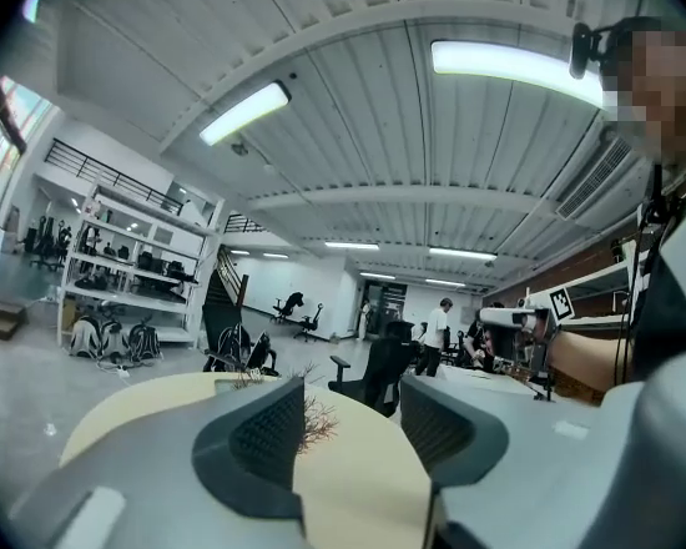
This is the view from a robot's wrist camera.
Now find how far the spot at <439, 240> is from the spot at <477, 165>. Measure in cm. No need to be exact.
It's about 213 cm.
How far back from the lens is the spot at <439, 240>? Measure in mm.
Around 3612 mm.
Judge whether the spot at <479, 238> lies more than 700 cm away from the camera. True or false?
False
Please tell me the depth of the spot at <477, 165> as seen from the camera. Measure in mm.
Approximately 1617 mm.
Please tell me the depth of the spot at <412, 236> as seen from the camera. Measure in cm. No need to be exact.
Its depth is about 378 cm.
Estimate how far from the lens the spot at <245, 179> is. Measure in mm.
2870 mm from the camera.
